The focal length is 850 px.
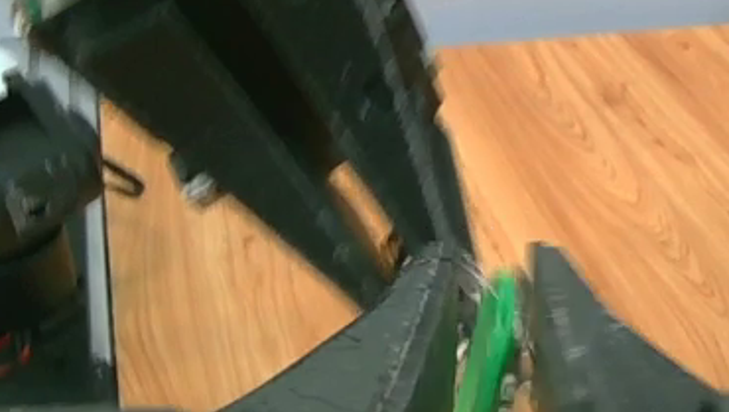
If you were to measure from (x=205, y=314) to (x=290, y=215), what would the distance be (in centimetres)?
36.8

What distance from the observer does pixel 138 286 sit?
0.560 meters

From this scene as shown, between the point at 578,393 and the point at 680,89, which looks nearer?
the point at 578,393

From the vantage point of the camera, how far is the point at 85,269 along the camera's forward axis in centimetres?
56.0

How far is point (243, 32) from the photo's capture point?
17.3 cm

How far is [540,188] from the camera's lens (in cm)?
64.4

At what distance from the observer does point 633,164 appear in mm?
671

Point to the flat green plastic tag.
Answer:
[475, 385]

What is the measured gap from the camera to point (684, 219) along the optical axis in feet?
2.044

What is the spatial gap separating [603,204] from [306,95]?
1.621 feet

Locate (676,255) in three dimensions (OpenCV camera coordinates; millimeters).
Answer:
(228, 36, 593)

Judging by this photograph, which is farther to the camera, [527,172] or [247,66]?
[527,172]

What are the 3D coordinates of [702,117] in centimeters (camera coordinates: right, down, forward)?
(30.5, -8.0, 72.5)

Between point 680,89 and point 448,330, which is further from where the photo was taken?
point 680,89

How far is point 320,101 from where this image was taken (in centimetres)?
18.0

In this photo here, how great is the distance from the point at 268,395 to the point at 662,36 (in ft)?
2.734

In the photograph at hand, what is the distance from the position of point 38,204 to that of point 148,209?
0.562ft

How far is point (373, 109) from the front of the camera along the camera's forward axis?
0.183 metres
